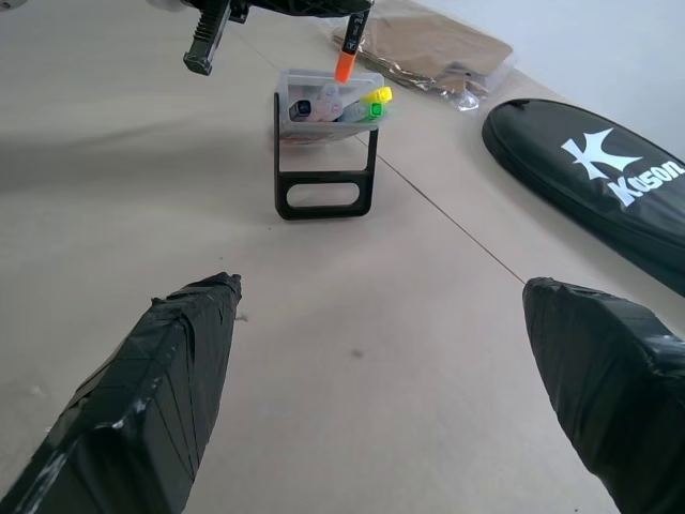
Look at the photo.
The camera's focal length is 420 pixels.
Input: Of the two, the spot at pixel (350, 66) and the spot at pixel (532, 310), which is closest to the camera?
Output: The spot at pixel (532, 310).
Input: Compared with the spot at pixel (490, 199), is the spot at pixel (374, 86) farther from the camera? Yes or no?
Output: No.
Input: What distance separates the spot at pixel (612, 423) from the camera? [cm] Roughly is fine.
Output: Around 7 cm.
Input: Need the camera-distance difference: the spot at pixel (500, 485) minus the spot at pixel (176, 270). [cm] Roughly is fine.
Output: Around -6 cm.
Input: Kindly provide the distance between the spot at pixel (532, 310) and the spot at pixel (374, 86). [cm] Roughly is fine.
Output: Around 24 cm.
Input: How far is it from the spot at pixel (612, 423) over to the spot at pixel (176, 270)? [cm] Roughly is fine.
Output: Around 25 cm.
